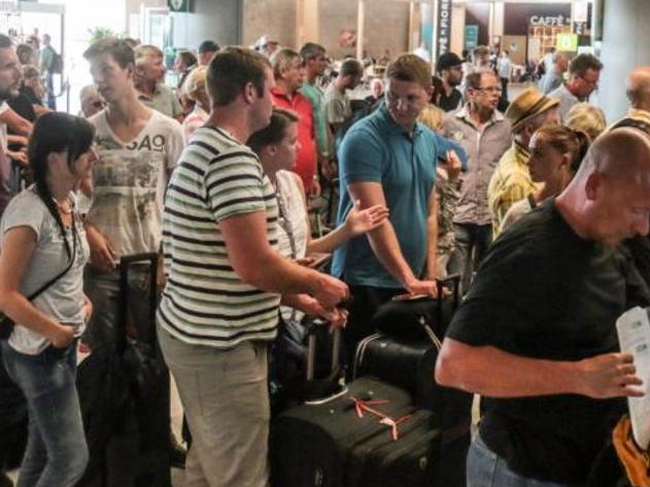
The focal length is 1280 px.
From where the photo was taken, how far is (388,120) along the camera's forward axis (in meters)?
4.53

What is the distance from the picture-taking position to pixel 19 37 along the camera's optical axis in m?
20.0

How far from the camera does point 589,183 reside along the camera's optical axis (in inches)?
92.5

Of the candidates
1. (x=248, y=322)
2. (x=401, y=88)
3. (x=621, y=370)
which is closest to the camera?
(x=621, y=370)

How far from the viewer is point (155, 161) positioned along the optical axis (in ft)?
15.5

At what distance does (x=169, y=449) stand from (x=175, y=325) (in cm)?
155

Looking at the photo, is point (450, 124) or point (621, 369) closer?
point (621, 369)

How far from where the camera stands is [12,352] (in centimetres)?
382

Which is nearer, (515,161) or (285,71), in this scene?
(515,161)

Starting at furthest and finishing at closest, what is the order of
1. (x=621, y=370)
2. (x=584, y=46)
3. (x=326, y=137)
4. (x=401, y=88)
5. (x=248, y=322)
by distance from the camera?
(x=584, y=46)
(x=326, y=137)
(x=401, y=88)
(x=248, y=322)
(x=621, y=370)

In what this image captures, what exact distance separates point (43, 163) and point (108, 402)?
3.64 ft

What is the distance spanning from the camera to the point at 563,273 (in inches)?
91.7

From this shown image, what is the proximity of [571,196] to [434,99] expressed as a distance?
8615mm

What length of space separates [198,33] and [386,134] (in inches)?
537

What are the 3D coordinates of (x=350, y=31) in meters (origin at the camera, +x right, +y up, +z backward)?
(0.62, 5.09, -30.87)

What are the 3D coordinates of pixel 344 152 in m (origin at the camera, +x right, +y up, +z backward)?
(0.07, 0.32, -4.50)

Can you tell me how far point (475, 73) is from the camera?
7376 mm

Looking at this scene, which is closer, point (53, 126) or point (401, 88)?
point (53, 126)

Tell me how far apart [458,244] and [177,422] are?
178 cm

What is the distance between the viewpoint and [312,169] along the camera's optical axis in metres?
7.58

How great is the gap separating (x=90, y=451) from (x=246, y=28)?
25.3 meters

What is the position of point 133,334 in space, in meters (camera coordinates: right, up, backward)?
(-0.69, -0.33, -4.66)

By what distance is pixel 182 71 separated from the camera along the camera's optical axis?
12.1 meters
